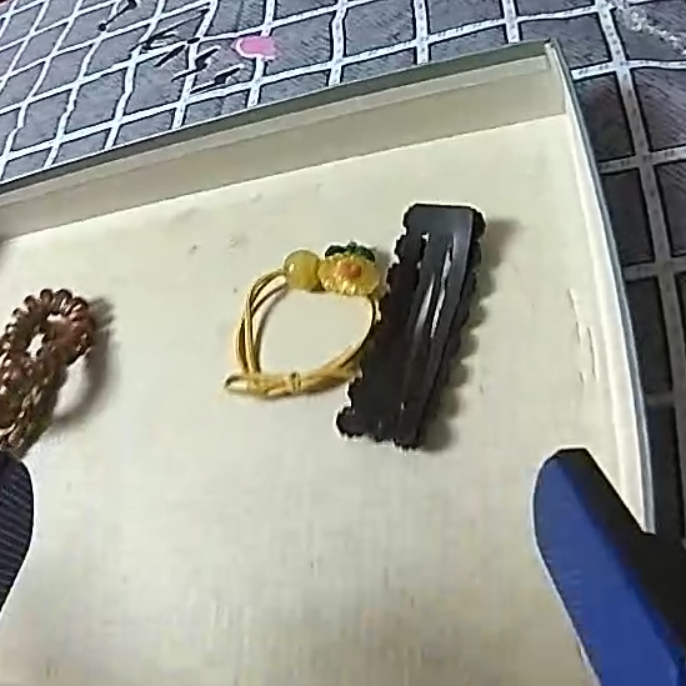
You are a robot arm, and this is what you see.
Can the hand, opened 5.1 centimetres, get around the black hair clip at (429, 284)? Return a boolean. true
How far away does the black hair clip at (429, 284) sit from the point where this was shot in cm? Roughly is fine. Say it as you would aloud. twenty-three centimetres
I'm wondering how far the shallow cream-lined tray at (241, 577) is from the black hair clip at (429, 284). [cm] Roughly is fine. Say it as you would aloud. eleven centimetres
